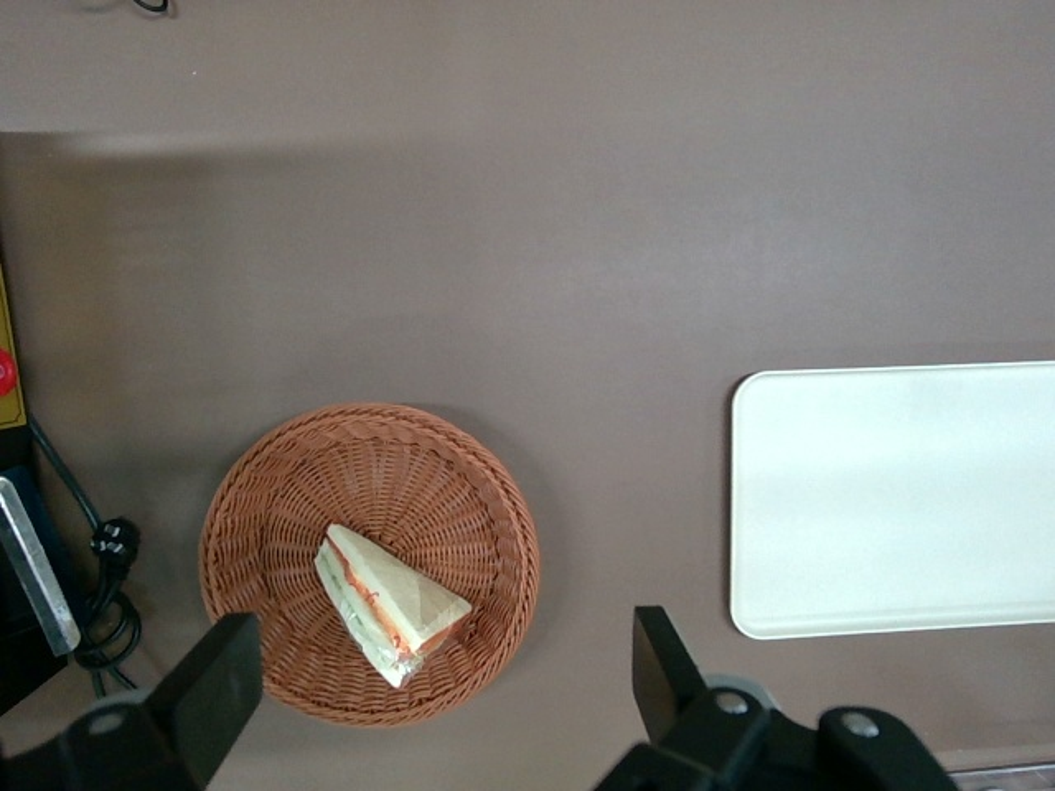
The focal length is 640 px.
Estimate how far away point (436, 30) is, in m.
0.56
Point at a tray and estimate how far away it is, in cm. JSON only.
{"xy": [899, 500], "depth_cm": 62.5}
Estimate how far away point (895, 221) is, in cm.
59.7
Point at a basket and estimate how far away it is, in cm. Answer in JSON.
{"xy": [281, 496], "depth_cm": 58.3}
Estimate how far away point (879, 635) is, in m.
0.64
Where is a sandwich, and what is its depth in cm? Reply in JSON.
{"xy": [388, 603], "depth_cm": 51.1}
